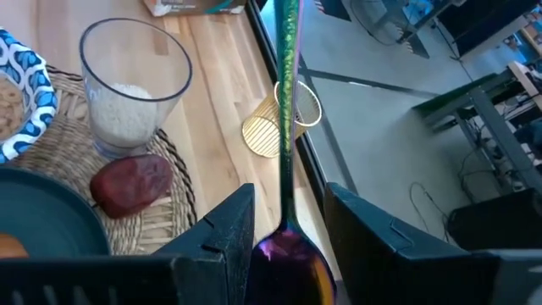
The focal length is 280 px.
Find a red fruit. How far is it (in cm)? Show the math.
Pixel: (130, 182)
Endpoints: (117, 160), (147, 205)
Size in pixels = √((147 - 117)² + (205 - 160)²) = 54 px
Physical size ≈ 5.2 cm
Depth = focal length · physical size / size in pixels = 280 · 5.2 / 54 = 27.0 cm
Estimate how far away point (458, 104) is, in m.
2.612
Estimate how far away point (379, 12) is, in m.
3.539
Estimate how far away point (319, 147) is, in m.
1.819
